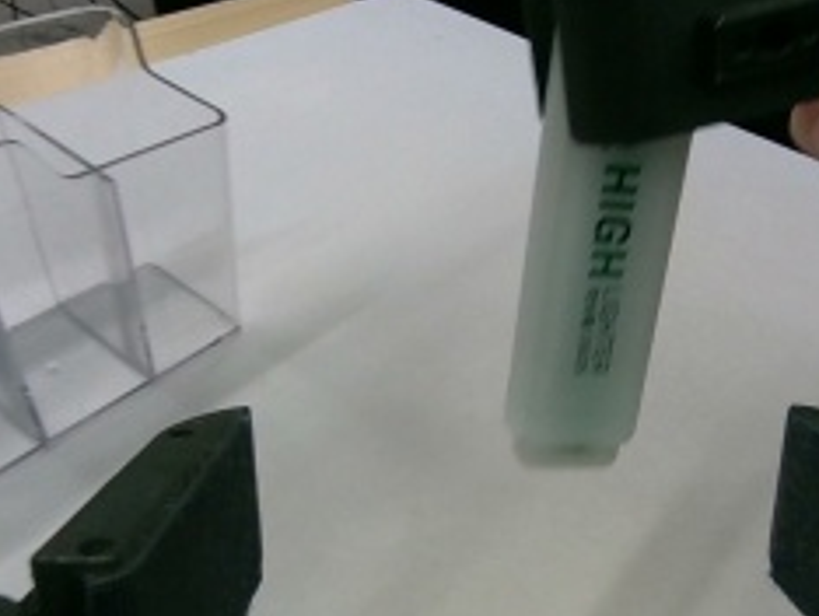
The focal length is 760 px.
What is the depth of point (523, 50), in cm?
52.3
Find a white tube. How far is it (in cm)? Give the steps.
Pixel: (603, 201)
Edges: (526, 251), (664, 269)
Size in pixels = √((664 - 526)² + (269 - 251)²) = 139 px
Physical size ≈ 2.4 cm
Distance from the camera = focal length · physical size / size in pixels = 760 · 2.4 / 139 = 13.1 cm
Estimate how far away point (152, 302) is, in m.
0.25
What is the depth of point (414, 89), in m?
0.46
